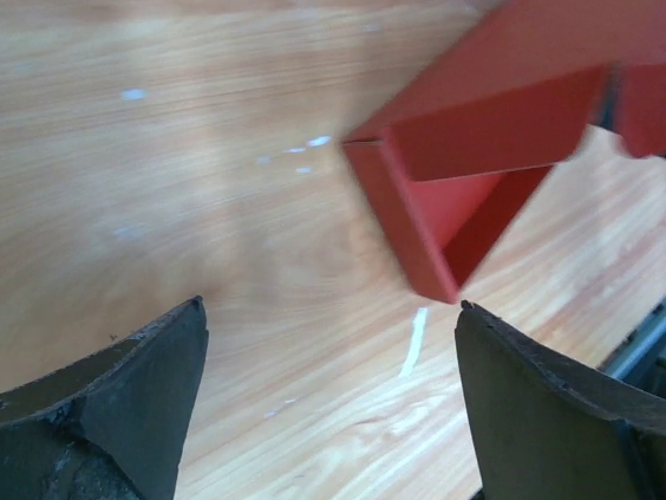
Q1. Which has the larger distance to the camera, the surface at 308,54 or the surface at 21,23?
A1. The surface at 308,54, it's more distant.

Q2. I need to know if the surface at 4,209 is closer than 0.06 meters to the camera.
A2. no

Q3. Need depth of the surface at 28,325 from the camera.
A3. Around 0.136 meters.

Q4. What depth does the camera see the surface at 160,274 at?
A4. I'd say 0.159 meters.

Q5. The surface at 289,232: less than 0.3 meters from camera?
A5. yes

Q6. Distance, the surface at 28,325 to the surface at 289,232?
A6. Just about 0.089 meters.

